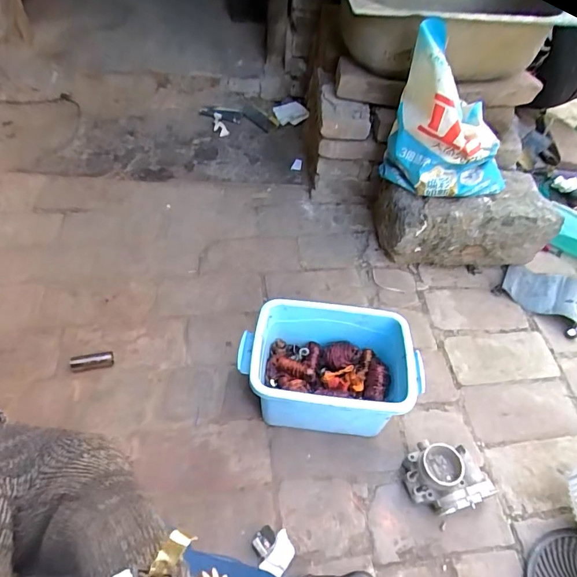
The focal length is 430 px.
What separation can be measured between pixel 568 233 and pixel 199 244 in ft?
2.928

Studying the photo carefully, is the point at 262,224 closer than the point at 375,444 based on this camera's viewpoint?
No

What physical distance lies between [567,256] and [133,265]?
3.521ft

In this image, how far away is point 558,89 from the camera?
108.4 centimetres

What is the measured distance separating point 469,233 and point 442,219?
0.078 meters

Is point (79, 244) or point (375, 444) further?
point (79, 244)

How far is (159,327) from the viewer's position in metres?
0.902

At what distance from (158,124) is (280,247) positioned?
25.36 inches

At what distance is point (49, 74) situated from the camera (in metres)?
1.367

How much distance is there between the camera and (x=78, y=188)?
115.7cm

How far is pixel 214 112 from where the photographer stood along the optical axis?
132.0 cm

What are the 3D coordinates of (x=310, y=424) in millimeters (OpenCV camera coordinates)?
(38, 238, 750)

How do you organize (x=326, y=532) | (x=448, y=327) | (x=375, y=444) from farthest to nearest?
(x=448, y=327), (x=375, y=444), (x=326, y=532)

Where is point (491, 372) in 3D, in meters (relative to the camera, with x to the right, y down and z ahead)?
(0.413, 0.170, 0.871)

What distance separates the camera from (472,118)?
833mm

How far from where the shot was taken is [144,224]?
1096 millimetres

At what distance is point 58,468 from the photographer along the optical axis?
0.136 m

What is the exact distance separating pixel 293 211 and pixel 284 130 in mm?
314

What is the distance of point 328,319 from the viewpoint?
2.560ft

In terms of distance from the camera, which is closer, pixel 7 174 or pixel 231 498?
pixel 231 498

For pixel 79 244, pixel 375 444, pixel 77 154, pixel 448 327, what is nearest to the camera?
pixel 375 444

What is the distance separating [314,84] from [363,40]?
433mm

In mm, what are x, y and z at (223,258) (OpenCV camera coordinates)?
(-156, -71, 1025)
